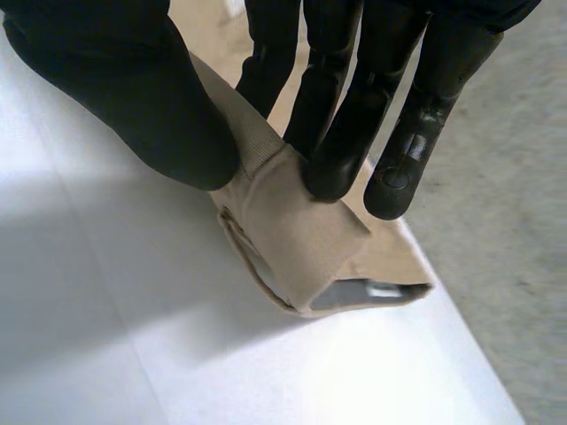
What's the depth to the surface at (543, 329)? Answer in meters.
The camera is 0.534 m from the surface at (543, 329).
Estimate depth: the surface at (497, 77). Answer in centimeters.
Close to 52.5 cm.
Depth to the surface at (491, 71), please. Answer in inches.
20.8 in, roughly.
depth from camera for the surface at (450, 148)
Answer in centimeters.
The surface at (450, 148) sits about 56.9 cm away.
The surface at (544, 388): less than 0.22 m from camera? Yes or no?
no
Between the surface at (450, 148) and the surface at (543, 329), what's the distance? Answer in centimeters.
31.6 cm or so.
